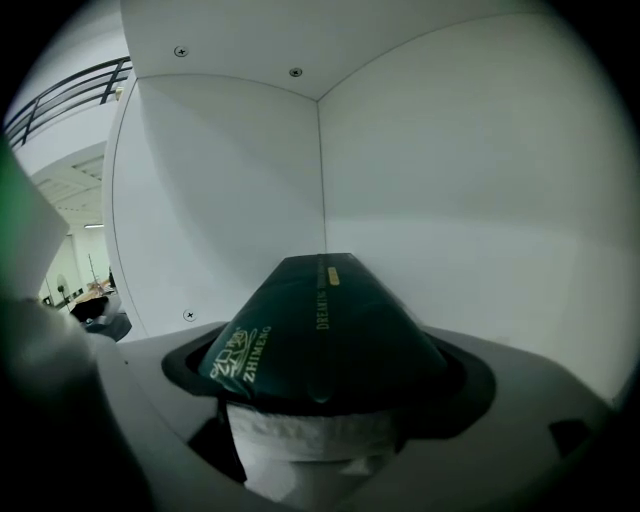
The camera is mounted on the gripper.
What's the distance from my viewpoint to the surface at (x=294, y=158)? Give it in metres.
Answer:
0.160 m
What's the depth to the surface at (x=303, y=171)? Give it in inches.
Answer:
6.7 in
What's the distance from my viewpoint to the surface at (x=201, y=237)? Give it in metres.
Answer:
0.119 m
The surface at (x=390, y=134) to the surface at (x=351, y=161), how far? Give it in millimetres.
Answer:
50 mm
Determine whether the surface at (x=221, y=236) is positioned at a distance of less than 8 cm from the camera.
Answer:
no
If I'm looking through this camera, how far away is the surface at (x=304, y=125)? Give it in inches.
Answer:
6.3 in
